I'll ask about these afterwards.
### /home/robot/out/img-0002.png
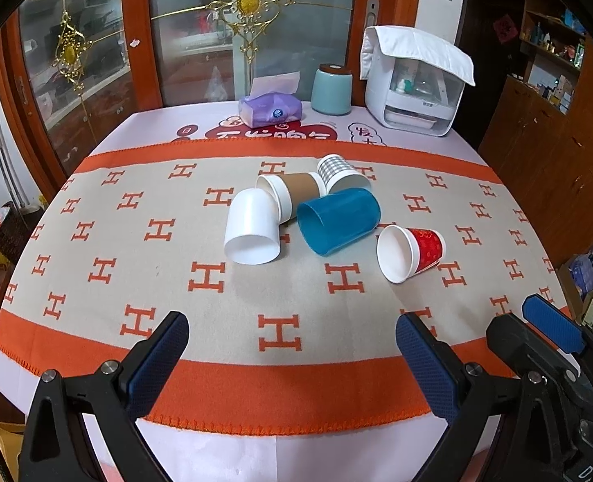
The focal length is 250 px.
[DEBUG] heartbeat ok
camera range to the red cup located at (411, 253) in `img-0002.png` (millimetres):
267
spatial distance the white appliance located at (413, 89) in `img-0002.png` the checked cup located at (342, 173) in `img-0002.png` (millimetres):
423
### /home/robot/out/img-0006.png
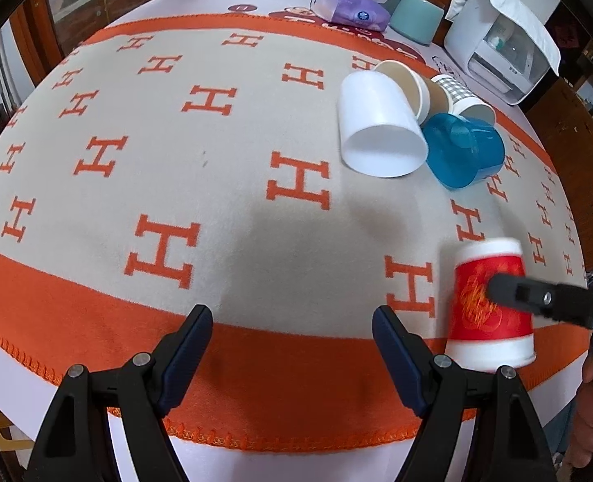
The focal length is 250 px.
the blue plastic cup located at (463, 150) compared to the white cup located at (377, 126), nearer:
white cup
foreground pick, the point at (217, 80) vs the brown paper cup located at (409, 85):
brown paper cup located at (409, 85)
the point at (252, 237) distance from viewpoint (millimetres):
157
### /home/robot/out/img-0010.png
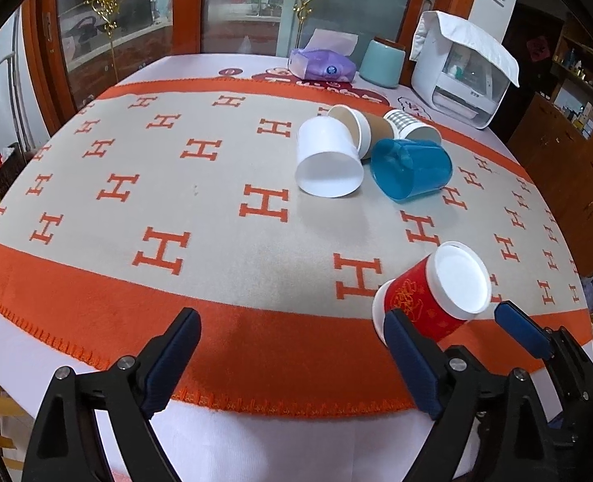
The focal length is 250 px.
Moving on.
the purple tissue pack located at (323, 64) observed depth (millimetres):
456
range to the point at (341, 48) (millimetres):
450
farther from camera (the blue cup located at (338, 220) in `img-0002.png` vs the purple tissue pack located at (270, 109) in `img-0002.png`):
purple tissue pack
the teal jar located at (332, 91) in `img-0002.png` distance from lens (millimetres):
569
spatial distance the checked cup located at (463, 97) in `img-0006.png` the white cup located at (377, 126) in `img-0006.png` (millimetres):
167
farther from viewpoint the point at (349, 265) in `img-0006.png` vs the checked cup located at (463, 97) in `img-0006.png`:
checked cup located at (463, 97) in `img-0006.png`
